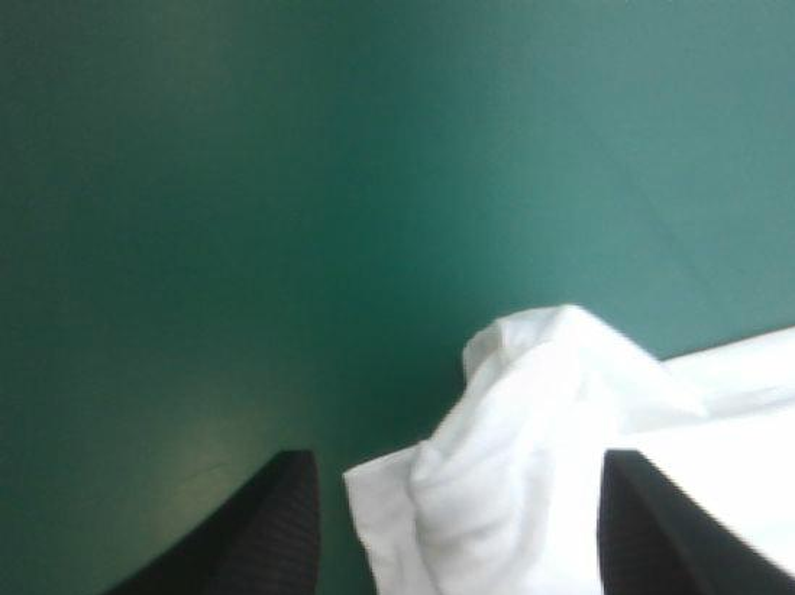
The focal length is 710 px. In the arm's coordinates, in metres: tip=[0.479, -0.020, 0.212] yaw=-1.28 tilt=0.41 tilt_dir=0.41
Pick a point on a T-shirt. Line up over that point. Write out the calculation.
T-shirt: pixel (523, 492)
Spot straight below the gripper: (480, 422)
Gap right in the image ≈ 0.013 m
Gap up in the image ≈ -0.022 m
Image right, in the arm's axes = (cos(yaw), sin(yaw)) = (cos(-1.28), sin(-1.28)) = (0.287, -0.958)
Image up, in the arm's axes = (-sin(yaw), cos(yaw)) = (0.958, 0.287)
Move = gap right * image right + gap up * image up = 0.013 * (0.287, -0.958) + (-0.022) * (0.958, 0.287) = (-0.017, -0.019) m
New position = tip + move = (0.479, -0.020) + (-0.017, -0.019) = (0.462, -0.039) m
Length of the move = sqrt((-0.017)^2 + (-0.019)^2) = 0.025 m
Already lined up (within 0.02 m)? 0.025 >= 0.02, so no
